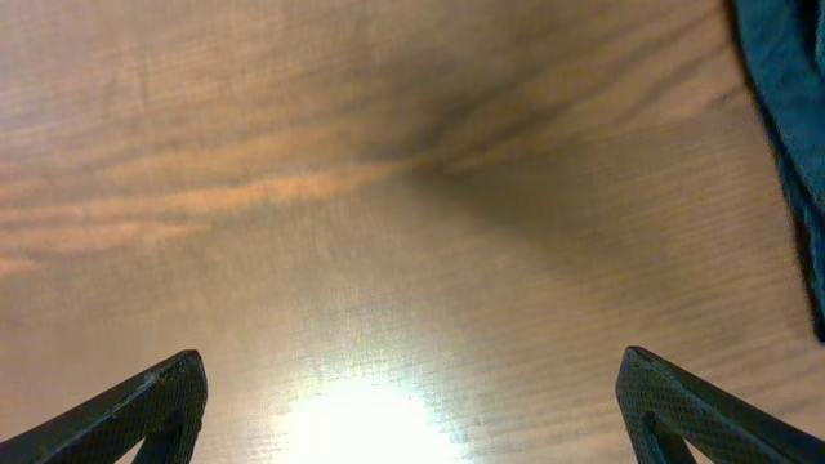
| remaining stroke from the gripper tips to the navy garment near (780, 23) (cm) | 16 |
| sideways alignment to the navy garment near (780, 23) (cm) | right: 19 |
| Wrist image vertical direction from the gripper's centerline for the navy garment near (780, 23) | up |
